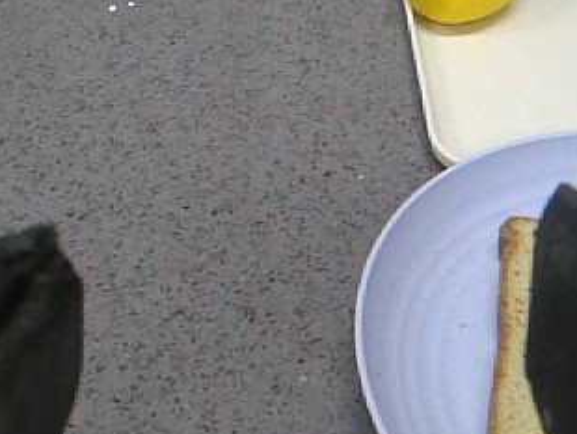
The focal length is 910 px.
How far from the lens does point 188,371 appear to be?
35.5 centimetres

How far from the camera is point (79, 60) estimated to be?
1.700ft

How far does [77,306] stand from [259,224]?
0.300 m

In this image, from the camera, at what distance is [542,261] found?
0.113 metres

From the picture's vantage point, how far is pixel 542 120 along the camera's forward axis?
0.455m

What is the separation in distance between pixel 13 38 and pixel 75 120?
98 mm

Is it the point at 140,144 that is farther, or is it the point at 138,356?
the point at 140,144

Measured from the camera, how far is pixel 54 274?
0.102 m

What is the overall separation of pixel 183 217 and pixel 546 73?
21.3 centimetres

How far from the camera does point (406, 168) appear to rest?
17.11 inches

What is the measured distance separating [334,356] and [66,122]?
20.5 cm

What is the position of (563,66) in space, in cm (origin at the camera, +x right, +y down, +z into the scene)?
(15.0, -8.2, 48.8)

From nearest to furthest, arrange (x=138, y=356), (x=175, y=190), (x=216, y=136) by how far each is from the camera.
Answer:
(x=138, y=356) < (x=175, y=190) < (x=216, y=136)

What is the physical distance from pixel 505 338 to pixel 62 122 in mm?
259

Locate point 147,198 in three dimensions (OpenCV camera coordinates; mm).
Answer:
(-65, -9, 428)

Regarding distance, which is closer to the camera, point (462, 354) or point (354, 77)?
point (462, 354)

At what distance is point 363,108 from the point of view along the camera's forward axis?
0.471 metres

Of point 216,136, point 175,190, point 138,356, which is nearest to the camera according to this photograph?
point 138,356

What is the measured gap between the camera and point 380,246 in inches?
13.90

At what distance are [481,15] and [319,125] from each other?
12.5 centimetres

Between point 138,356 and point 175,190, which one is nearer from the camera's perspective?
point 138,356

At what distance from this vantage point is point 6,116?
48.0 centimetres

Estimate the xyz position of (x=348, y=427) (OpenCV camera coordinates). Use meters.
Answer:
(0.022, 0.073, 0.334)
